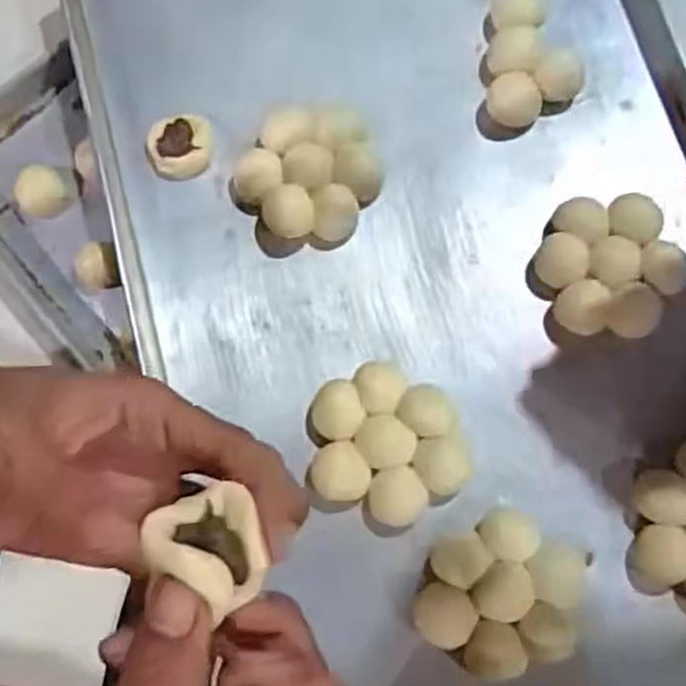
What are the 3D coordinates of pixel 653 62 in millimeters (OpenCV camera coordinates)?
(251, -225, 626)

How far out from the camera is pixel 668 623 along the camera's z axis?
521 mm

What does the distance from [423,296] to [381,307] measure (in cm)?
3.3

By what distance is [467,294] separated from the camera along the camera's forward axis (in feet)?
1.919

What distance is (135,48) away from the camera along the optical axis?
0.651 metres

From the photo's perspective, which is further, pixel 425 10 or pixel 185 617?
pixel 425 10

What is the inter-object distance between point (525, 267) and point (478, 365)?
0.082 metres

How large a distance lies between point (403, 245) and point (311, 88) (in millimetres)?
152

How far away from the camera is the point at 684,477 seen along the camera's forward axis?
52.6 centimetres

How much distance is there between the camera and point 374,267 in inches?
23.39

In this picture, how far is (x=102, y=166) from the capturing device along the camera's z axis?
63.9cm

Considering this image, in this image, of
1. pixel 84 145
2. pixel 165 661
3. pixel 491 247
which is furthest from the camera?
pixel 84 145

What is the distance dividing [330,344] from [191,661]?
363 millimetres

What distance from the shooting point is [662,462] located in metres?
0.536

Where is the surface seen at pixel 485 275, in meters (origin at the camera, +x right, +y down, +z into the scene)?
(0.108, -0.050, 0.586)

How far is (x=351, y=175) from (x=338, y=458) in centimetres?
21.1

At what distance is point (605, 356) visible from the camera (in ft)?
1.866

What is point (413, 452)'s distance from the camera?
538 mm

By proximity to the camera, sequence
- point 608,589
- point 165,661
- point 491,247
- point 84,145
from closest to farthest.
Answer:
point 165,661 → point 608,589 → point 491,247 → point 84,145

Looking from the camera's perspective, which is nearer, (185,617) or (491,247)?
(185,617)

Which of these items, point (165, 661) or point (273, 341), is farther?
point (273, 341)

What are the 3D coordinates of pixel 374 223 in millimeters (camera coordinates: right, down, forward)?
(26, -90, 599)

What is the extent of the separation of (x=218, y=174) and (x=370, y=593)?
0.334 metres
